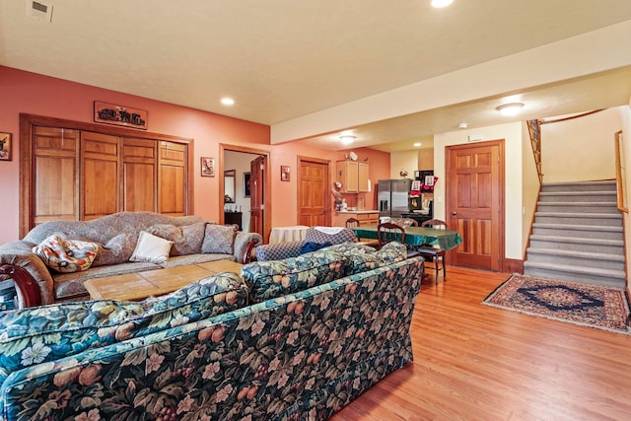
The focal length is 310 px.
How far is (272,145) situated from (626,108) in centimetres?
491

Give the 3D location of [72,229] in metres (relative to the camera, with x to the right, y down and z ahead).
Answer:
(-2.65, 0.20, 3.39)

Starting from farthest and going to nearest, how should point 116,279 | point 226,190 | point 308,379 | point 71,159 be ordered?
point 226,190 → point 71,159 → point 116,279 → point 308,379

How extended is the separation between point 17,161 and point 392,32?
4031mm

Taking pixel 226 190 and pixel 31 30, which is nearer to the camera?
pixel 31 30

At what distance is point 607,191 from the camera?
5512mm

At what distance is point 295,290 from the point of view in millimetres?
1501

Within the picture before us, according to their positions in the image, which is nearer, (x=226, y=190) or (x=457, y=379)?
(x=457, y=379)

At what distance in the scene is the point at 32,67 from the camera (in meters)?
3.27

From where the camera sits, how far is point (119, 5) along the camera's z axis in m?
2.23

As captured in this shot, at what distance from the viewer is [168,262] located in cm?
352

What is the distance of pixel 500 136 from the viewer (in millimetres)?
5086

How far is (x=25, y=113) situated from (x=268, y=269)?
12.2ft

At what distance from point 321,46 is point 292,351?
2523 millimetres

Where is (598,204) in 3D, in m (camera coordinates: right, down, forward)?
(4.77, -0.10, 5.23)

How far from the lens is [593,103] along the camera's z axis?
12.4 feet

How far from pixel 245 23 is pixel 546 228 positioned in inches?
220

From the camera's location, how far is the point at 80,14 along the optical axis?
92.3 inches

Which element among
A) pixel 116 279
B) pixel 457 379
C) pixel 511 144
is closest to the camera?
pixel 457 379

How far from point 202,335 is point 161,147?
3.95m

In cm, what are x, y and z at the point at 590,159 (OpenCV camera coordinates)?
(577, -108, 653)

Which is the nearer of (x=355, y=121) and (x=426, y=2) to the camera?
(x=426, y=2)

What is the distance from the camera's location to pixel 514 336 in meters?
2.69
